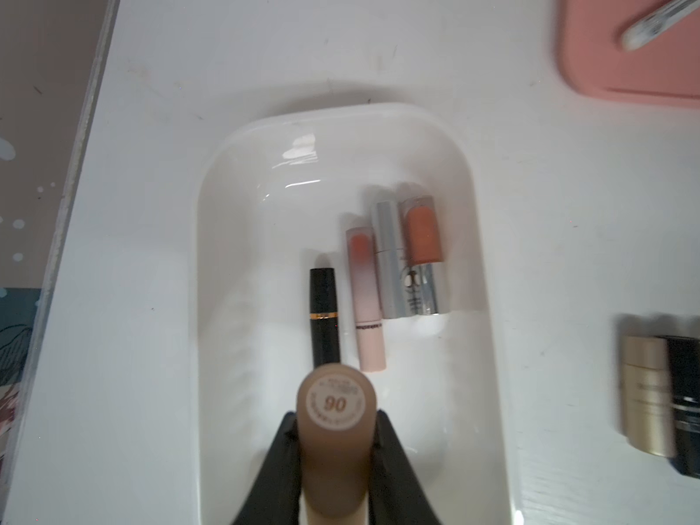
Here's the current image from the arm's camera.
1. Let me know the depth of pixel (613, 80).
About 219 millimetres
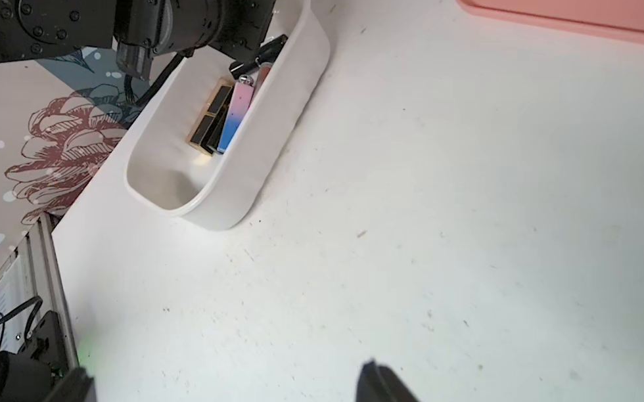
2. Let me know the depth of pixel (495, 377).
About 272 millimetres
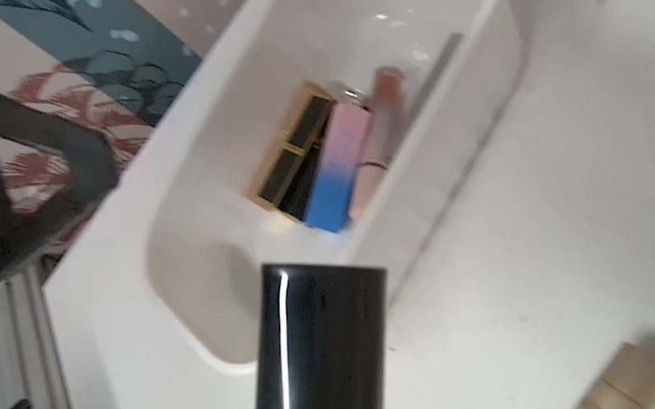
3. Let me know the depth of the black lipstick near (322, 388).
About 77 millimetres
